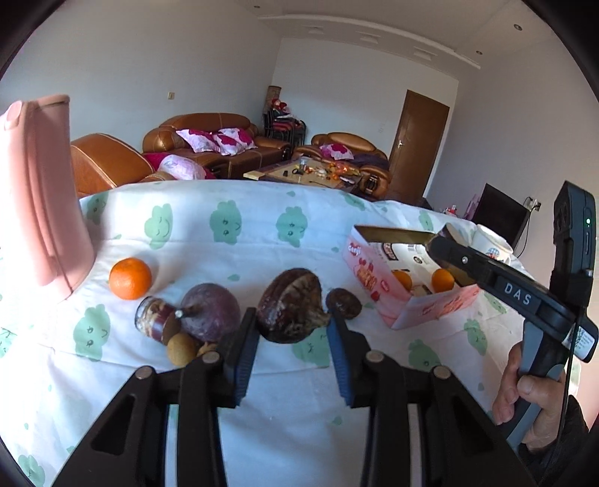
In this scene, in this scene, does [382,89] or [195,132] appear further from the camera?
[382,89]

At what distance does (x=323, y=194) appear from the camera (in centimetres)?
35.4

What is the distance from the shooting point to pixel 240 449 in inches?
4.31

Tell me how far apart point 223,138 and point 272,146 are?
42.04 inches

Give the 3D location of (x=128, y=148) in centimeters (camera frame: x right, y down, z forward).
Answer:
(-83.4, -54.7, 84.3)

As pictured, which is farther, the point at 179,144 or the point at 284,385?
the point at 179,144

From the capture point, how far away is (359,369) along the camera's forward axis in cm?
7.1

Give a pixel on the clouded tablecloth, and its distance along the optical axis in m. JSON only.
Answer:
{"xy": [240, 229], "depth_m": 0.311}

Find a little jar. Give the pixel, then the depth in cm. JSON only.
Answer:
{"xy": [152, 320], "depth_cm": 14.7}

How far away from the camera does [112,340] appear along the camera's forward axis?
0.477 feet

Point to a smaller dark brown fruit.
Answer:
(343, 304)

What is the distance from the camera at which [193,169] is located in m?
1.178

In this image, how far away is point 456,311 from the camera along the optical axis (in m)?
0.268

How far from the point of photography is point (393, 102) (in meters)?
3.286

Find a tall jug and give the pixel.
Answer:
(36,195)

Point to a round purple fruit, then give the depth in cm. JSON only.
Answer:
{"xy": [210, 317], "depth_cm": 15.1}

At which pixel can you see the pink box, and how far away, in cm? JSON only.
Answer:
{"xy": [374, 281], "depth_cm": 25.7}

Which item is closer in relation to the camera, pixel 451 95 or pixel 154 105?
pixel 154 105

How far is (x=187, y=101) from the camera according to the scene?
7.221ft

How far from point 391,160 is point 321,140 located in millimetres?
1447

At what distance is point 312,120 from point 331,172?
2595 millimetres

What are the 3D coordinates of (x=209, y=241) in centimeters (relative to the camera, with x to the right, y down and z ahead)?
(-11.2, -2.0, 29.6)

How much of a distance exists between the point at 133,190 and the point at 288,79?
4780mm
